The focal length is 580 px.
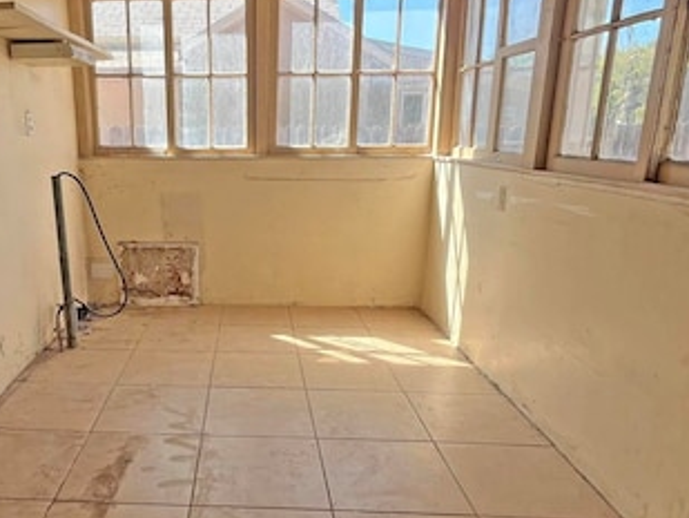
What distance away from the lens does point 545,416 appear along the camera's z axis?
8.56 ft

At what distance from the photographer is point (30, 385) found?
102 inches

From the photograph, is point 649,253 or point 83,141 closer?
point 649,253

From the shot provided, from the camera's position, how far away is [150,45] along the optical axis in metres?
3.84

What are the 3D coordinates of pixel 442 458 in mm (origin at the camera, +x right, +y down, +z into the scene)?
(342, 773, 2349)

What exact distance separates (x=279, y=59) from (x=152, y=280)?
5.77ft

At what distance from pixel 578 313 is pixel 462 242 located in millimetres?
1268

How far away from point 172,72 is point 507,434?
9.85 ft

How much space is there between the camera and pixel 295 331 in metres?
3.74

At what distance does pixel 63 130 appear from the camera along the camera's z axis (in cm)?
349

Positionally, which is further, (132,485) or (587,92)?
(587,92)

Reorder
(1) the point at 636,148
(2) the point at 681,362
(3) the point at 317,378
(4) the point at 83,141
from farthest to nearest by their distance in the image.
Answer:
1. (4) the point at 83,141
2. (3) the point at 317,378
3. (1) the point at 636,148
4. (2) the point at 681,362

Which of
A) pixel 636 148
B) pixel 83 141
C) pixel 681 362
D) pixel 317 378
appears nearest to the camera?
pixel 681 362

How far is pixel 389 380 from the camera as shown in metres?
3.06

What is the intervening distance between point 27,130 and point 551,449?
287 centimetres

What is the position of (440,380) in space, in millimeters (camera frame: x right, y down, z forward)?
(437, 624, 3111)

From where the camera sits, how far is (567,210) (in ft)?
8.14

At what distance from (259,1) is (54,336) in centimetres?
250

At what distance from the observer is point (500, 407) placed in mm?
2851

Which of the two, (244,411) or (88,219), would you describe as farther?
(88,219)

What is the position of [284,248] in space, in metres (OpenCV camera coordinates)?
(-0.47, -0.06, 4.18)

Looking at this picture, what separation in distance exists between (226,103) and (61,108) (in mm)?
1115

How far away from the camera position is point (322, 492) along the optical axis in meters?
2.03
